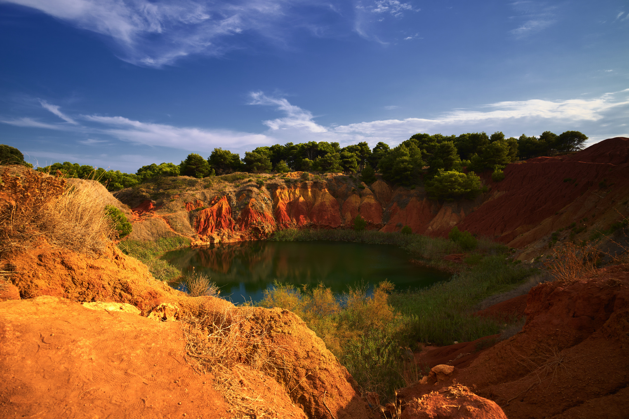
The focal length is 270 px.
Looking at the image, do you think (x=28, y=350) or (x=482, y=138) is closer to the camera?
(x=28, y=350)

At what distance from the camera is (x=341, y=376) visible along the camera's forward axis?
421 cm

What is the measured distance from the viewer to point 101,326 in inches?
116

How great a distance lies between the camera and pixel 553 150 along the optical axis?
36.9 metres

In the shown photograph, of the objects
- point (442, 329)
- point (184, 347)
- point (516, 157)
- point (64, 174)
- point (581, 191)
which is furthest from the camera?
point (516, 157)

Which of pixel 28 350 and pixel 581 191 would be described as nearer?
pixel 28 350

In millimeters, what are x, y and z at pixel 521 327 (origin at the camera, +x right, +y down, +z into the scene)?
(5131, 2929, 6680)

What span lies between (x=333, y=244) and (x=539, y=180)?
20.6m

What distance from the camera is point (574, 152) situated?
2808 centimetres

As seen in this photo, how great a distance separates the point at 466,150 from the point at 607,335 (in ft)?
143

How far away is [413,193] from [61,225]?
117 ft

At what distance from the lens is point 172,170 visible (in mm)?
47500

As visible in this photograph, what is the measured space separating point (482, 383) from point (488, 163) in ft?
112

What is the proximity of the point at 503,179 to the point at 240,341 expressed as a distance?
3436 centimetres

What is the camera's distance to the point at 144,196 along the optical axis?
35.2 meters

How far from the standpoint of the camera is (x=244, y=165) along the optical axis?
48.3 m

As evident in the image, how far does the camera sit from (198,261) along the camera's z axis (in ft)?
71.2

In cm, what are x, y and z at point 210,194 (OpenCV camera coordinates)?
(-1364, -196, 3541)

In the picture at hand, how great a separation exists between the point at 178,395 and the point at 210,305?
2.03 m

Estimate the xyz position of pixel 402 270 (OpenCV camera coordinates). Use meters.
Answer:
(6.09, 4.21, 18.67)

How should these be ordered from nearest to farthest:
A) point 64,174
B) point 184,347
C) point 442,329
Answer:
point 184,347 < point 64,174 < point 442,329

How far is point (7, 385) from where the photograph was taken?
204cm

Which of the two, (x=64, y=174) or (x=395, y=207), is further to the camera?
(x=395, y=207)
